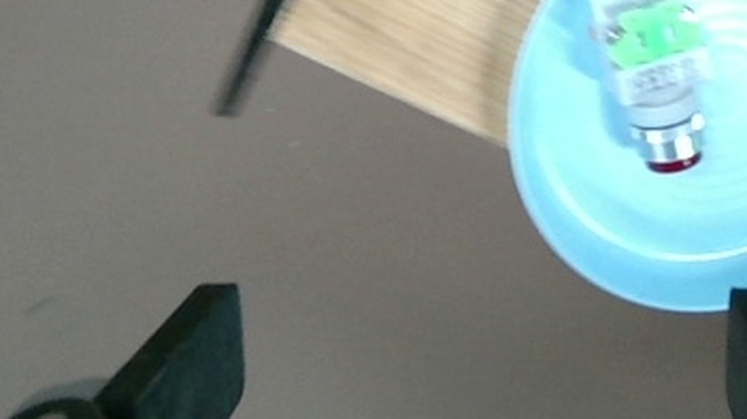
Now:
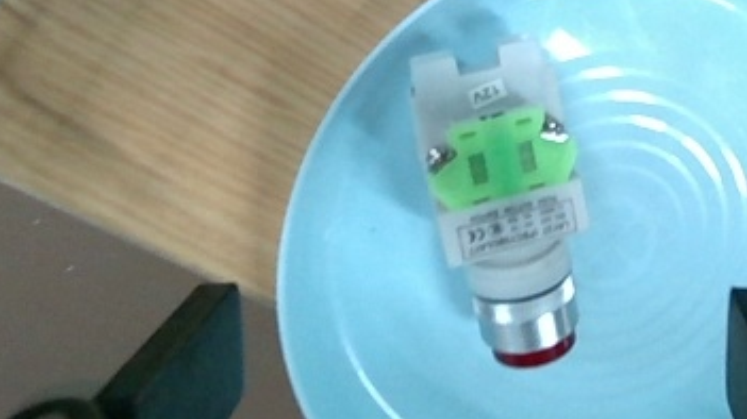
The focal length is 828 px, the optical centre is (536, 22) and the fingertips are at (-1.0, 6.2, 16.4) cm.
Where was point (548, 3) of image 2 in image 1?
out of view
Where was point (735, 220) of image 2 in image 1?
out of view
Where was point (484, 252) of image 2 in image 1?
[644, 95]
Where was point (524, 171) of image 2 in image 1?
[669, 42]
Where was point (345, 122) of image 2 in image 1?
[544, 18]
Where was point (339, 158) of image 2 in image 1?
[543, 41]
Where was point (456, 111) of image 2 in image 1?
[623, 5]
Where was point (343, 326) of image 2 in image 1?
[547, 154]
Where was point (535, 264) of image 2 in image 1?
[676, 104]
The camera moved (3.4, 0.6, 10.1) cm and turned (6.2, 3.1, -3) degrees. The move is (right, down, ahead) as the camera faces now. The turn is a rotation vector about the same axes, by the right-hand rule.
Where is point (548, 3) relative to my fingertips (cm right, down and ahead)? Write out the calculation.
Same point in image 1: out of view, so can't triangulate
Estimated depth ≈ 22.0 cm
Right of the camera = (x - centre x) × depth / focal length = (548 - 536) × 22.0 / 828 = 0.3 cm
Down from the camera = (y - centre y) × depth / focal length = (3 - 22) × 22.0 / 828 = -0.5 cm
From the fingertips = (right, down, depth) - fingertips = (0.3, -0.5, 22.0) - (-1.0, 6.2, 16.4) = (1.3, -6.7, 5.6) cm
Between the fingers? no
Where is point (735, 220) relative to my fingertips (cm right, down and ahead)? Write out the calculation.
Same point in image 1: out of view, so can't triangulate
Estimated depth ≈ 25.3 cm
Right of the camera = (x - centre x) × depth / focal length = (735 - 536) × 25.3 / 828 = 6.1 cm
Down from the camera = (y - centre y) × depth / focal length = (220 - 22) × 25.3 / 828 = 6.1 cm
From the fingertips = (right, down, depth) - fingertips = (6.1, 6.1, 25.3) - (-1.0, 6.2, 16.4) = (7.1, -0.1, 8.9) cm
Between the fingers? no
